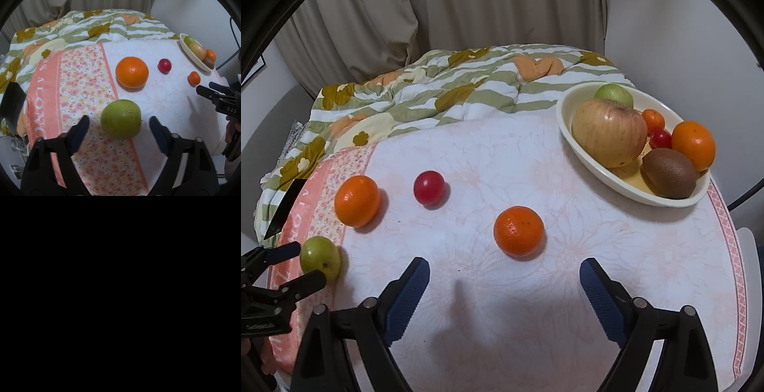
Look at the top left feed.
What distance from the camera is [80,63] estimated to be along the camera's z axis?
0.184 meters

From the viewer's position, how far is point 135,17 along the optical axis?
0.651m

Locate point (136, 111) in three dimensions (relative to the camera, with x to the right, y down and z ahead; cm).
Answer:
(2.0, 2.2, 10.7)

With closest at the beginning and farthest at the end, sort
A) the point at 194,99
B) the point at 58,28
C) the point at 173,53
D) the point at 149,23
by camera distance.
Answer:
the point at 194,99
the point at 173,53
the point at 58,28
the point at 149,23

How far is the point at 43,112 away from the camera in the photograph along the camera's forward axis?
0.425 ft

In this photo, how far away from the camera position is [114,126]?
9.9cm

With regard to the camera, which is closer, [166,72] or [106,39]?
[166,72]

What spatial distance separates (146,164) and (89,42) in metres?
0.614

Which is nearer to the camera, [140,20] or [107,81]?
[107,81]

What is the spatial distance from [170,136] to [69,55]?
24.5 cm

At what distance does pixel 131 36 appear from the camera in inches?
21.82

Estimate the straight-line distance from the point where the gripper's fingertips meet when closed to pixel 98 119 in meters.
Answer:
0.038

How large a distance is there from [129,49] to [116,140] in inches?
8.09

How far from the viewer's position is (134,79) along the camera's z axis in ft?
0.457

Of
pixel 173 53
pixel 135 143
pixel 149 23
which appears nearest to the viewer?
pixel 135 143

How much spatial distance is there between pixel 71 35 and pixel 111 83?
575mm

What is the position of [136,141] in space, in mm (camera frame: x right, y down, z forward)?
(28, 79, 133)

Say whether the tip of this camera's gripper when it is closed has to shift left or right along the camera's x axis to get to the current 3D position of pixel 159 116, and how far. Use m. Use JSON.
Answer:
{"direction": "right", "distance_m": 0.071}

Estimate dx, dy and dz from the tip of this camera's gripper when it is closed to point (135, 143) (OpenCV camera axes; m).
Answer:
(0.025, 0.047, 0.001)

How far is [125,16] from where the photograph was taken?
61.5cm

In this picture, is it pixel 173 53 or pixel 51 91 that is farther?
pixel 173 53

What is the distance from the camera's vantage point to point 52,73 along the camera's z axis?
0.539 feet

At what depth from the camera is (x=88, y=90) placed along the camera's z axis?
0.527 ft

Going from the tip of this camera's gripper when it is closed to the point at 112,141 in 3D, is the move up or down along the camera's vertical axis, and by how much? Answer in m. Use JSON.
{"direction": "down", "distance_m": 0.042}

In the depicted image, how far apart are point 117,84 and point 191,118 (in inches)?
7.07

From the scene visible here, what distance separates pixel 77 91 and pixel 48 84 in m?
0.074

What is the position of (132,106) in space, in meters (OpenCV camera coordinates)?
(0.015, 0.017, 0.110)
